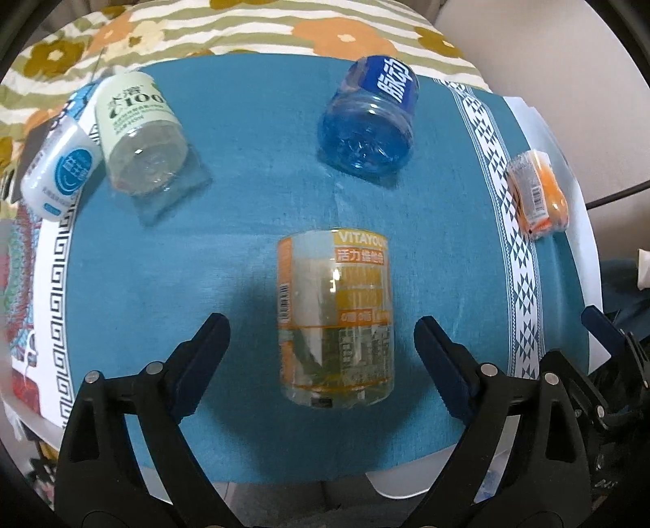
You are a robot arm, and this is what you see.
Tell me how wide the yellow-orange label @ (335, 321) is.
5.2 cm
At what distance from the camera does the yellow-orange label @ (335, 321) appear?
9.8 cm
